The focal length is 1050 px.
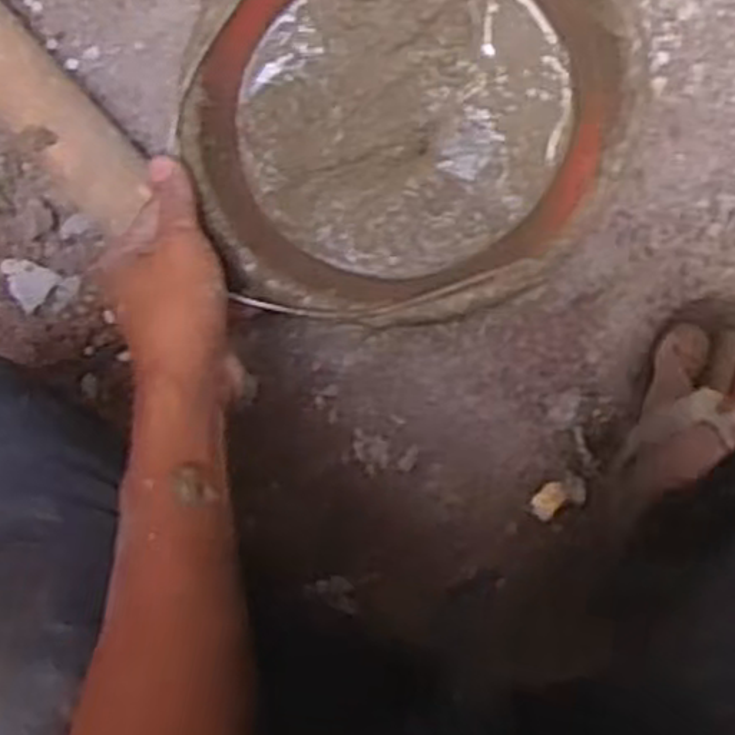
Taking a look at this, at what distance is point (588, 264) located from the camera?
72.6 cm

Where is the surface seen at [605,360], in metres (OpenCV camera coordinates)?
(0.158, -0.006, 0.729)

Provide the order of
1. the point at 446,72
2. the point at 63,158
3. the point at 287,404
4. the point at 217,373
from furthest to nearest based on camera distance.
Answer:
the point at 287,404
the point at 63,158
the point at 446,72
the point at 217,373

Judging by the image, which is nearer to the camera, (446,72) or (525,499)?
(446,72)

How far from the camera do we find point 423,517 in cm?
76.2

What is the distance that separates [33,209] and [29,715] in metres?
0.39

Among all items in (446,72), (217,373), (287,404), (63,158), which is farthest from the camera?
(287,404)

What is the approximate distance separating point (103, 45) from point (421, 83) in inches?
9.93

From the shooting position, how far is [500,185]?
62.2 centimetres

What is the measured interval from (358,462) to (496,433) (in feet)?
0.33

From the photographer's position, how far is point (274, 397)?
756 millimetres

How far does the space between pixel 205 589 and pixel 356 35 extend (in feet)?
1.12

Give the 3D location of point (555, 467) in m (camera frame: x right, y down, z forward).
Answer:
(0.126, 0.067, 0.739)

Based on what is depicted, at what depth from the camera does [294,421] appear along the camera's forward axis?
761 millimetres

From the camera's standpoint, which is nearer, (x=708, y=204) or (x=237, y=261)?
(x=237, y=261)

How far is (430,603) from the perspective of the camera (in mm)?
768

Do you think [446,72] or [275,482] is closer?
[446,72]

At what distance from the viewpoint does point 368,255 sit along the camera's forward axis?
0.63 metres

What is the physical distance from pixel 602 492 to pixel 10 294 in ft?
1.44

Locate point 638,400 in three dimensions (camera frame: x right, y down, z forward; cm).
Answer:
(17.9, 2.1, 73.1)

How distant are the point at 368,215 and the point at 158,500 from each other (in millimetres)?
240

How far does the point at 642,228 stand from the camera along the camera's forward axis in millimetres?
719

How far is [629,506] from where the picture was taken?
0.71 metres
